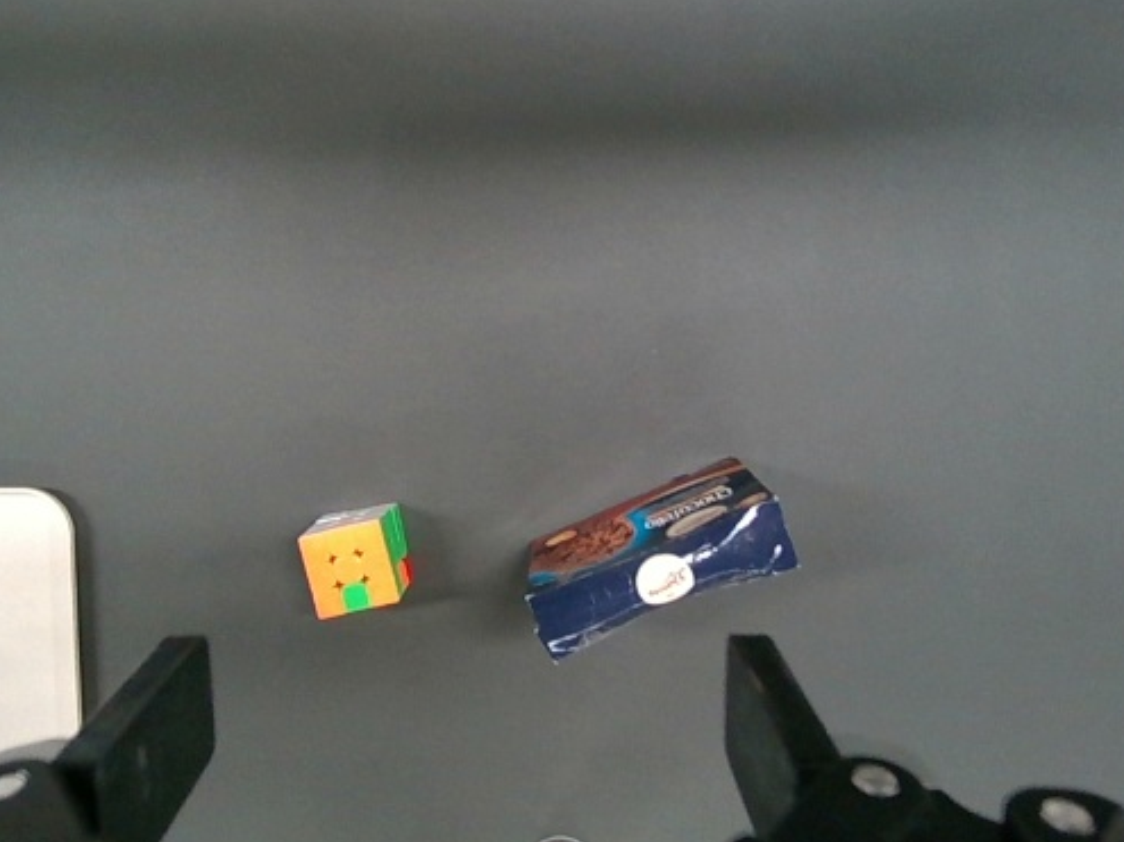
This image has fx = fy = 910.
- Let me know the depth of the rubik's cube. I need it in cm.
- around 56.1 cm
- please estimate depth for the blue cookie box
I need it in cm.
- around 51.9 cm
